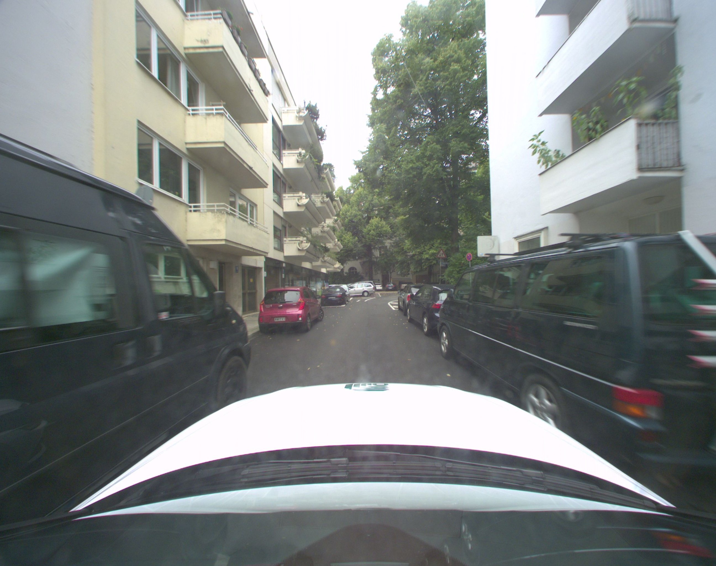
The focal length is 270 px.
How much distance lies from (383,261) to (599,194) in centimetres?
3919

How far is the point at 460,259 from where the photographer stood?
1586cm

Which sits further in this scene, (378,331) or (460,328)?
(378,331)

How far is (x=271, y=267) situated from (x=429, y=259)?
31.3 m

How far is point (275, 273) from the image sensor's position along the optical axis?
1633cm

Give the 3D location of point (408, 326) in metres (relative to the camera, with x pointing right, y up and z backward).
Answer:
(1.59, -1.55, -9.32)

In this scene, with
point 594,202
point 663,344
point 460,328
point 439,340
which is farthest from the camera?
point 594,202

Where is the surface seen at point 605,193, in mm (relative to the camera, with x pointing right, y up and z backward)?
(5098, 1820, -5628)

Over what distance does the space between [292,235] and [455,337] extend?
54.3ft

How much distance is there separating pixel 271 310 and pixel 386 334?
3.66 meters

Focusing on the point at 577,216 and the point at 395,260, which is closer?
the point at 577,216

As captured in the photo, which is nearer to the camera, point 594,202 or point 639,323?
point 639,323

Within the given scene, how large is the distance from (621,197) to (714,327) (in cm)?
585

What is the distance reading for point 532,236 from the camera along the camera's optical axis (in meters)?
8.73

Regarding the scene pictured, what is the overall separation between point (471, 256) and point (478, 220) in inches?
277

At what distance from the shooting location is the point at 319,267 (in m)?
28.2

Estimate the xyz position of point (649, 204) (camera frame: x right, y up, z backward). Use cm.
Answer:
(671, 177, -627)

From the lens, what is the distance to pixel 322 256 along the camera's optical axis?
21733mm

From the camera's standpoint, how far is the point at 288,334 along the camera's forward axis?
8.26 meters

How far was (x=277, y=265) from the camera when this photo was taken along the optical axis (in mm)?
15842

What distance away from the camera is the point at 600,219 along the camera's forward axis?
699cm

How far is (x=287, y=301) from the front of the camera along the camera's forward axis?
27.8ft

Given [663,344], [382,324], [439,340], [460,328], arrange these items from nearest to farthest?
[663,344]
[460,328]
[439,340]
[382,324]
